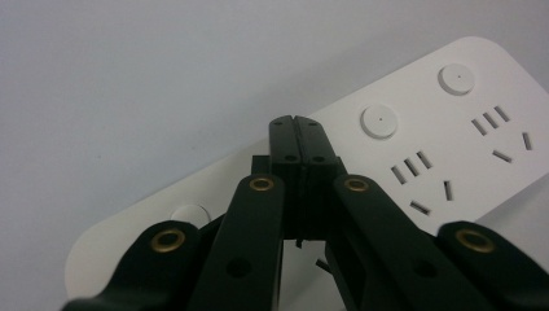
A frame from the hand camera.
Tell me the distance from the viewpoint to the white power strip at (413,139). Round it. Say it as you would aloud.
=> eleven centimetres
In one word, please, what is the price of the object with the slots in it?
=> Unknown
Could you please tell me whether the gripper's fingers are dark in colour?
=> Yes, they are dark.
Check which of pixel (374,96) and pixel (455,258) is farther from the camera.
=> pixel (374,96)
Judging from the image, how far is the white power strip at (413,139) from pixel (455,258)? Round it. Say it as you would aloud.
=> seven centimetres
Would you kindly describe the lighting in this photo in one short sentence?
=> The lighting is rather dim and soft, with a greyish cast.
